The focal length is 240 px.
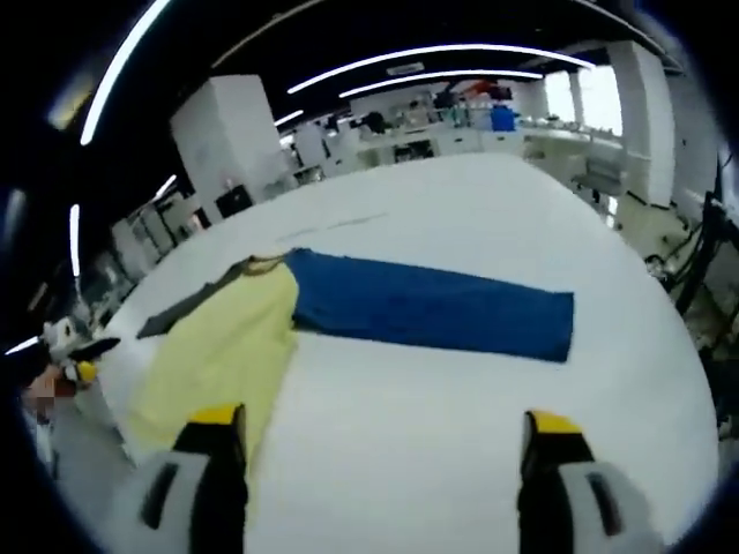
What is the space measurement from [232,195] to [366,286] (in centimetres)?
259.8

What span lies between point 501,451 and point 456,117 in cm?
557.7

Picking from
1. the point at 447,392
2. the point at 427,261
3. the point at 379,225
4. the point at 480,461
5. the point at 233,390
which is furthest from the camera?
the point at 379,225

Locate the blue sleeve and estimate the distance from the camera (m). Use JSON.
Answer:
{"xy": [433, 309], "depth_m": 0.246}

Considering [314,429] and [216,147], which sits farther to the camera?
[216,147]

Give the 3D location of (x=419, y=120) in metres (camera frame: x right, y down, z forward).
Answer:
(0.822, -3.720, 4.135)

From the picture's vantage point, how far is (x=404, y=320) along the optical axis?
0.806ft

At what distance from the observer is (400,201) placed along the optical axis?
0.528 meters

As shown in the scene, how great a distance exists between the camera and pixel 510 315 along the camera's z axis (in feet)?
0.669

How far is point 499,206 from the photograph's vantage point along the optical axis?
1.282 ft

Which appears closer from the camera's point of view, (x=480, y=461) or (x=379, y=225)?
(x=480, y=461)

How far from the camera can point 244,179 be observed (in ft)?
7.152

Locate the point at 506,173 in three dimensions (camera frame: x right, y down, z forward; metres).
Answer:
(0.347, -0.337, 0.546)

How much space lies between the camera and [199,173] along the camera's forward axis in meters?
2.117

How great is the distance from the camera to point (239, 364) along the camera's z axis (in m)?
0.241

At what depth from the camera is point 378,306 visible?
27.1cm

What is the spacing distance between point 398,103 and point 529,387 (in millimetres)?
6294

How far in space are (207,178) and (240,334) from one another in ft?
10.121
